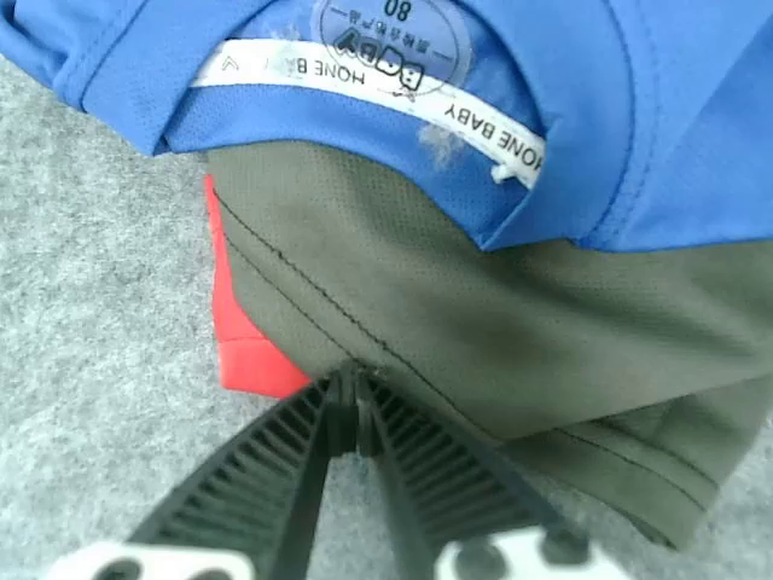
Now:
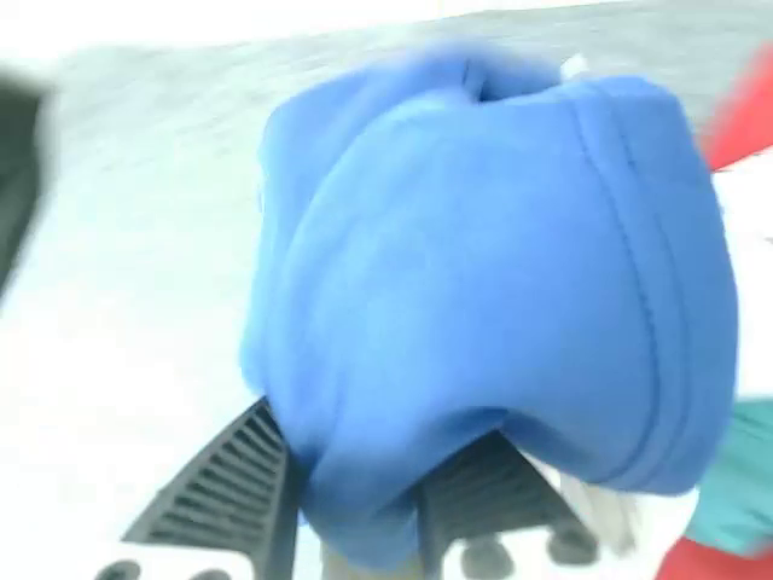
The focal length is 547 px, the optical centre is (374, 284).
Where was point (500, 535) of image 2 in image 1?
on the gripper
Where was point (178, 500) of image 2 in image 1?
on the gripper
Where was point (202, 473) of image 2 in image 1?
on the gripper
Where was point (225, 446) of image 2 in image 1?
on the gripper
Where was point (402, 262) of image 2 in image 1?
out of view
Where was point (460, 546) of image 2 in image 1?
on the gripper
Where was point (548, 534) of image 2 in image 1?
on the gripper
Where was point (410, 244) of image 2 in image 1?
out of view
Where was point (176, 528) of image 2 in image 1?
on the gripper
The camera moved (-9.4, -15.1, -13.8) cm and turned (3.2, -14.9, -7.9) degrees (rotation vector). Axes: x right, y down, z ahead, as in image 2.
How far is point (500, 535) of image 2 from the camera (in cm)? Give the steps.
In image 1: it moves with the camera, so can't triangulate
Depth ≈ 7.7 cm
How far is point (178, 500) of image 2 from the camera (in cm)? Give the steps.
In image 1: it moves with the camera, so can't triangulate
Depth ≈ 8.6 cm
